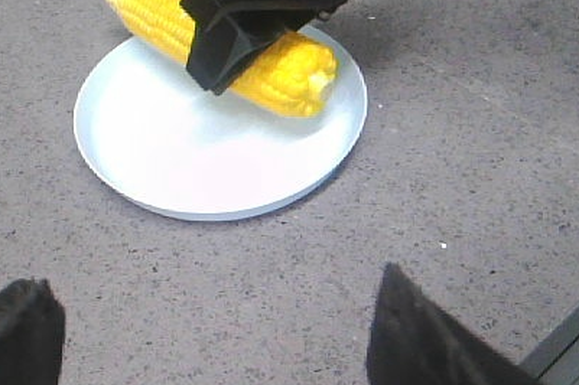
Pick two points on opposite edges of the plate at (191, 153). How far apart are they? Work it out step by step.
True size ≈ 17.6 cm
Opposite edges: (76, 135), (365, 117)
Size in the image = sqrt((365 - 76)^2 + (135 - 117)^2) = 290 px
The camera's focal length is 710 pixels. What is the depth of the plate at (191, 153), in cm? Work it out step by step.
Distance = focal length * true size / size in the image = 710 * 17.6 / 290 = 43.1 cm
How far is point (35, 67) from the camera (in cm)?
51.6
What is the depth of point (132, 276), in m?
0.38
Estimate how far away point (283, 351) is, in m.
0.35
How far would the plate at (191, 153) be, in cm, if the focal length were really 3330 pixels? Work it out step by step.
Distance = focal length * true size / size in the image = 3330 * 17.6 / 290 = 202.1 cm
